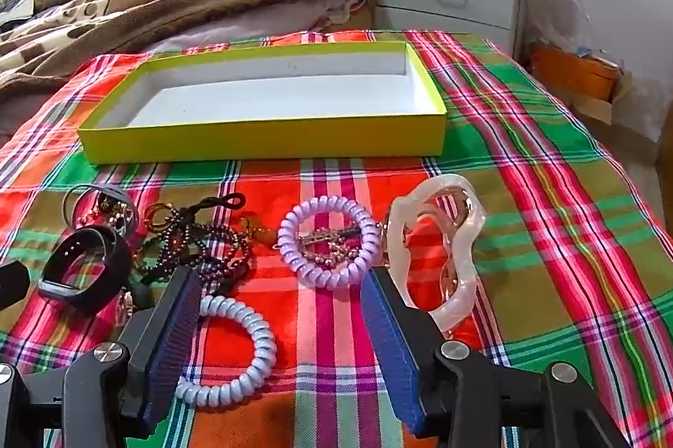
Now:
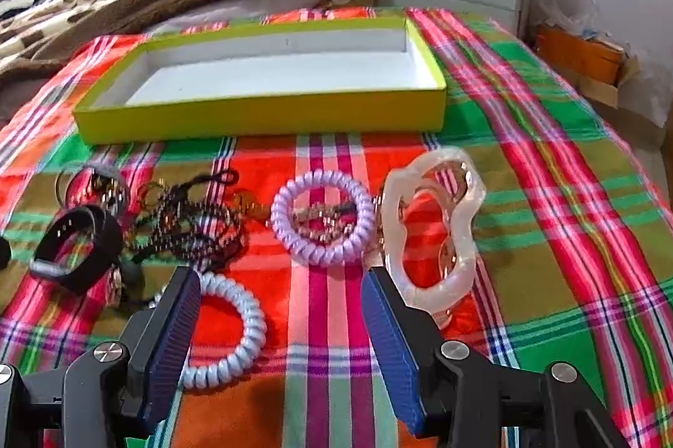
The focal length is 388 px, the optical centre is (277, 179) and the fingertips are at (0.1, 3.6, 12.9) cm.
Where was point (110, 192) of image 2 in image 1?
[118, 214]
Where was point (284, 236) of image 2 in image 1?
[291, 259]
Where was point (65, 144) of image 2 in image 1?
[70, 162]
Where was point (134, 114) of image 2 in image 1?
[139, 135]
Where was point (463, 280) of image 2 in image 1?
[464, 302]
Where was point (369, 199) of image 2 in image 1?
[373, 224]
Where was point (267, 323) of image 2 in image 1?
[276, 344]
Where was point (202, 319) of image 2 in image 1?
[212, 338]
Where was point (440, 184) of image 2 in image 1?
[441, 209]
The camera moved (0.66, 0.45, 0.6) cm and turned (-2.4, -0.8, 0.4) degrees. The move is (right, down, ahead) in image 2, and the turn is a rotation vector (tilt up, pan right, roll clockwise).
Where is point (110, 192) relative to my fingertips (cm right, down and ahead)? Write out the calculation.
In image 1: (118, 214)
Lens distortion: small
With the camera's turn undone = (118, 214) rotated by (2.4, 0.8, -0.4) degrees = (125, 199)
Parallax in x = 125 − 110 = 15 px
Pixels from centre = 125 − 277 = -152 px
Depth = (focal length × move right − pixels from centre × move ahead) / parallax = (388 × 0.66 − (-152) × 0.6) / 15 = (256.08 − (-91.2)) / 15 = 347.28 / 15 = 23.2 cm
Right of the camera ≈ -10.6 cm
Down from the camera ≈ 0.8 cm
From the fingertips = (right, down, depth) − fingertips = (-10.6, 0.8, 23.2) − (0.1, 3.6, 12.9) = (-10.7, -2.8, 10.3) cm
Between the fingers? no
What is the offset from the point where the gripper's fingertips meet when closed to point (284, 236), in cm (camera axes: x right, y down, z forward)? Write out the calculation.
In image 1: (291, 259)
Lens distortion: small
With the camera's turn undone = (291, 259) rotated by (2.4, 0.8, -0.4) degrees = (297, 242)
Parallax in x = 297 − 284 = 13 px
Pixels from centre = 297 − 277 = 20 px
Depth = (focal length × move right − pixels from centre × move ahead) / parallax = (388 × 0.66 − 20 × 0.6) / 13 = (256.08 − 12) / 13 = 244.08 / 13 = 18.8 cm
Right of the camera = (x − centre x) × depth / focal length = (284 − 277) × 18.8 / 388 = 0.3 cm
Down from the camera = (y − centre y) × depth / focal length = (236 − 179) × 18.8 / 388 = 2.8 cm
From the fingertips = (right, down, depth) − fingertips = (0.3, 2.8, 18.8) − (0.1, 3.6, 12.9) = (0.2, -0.8, 5.9) cm
Between the fingers? no
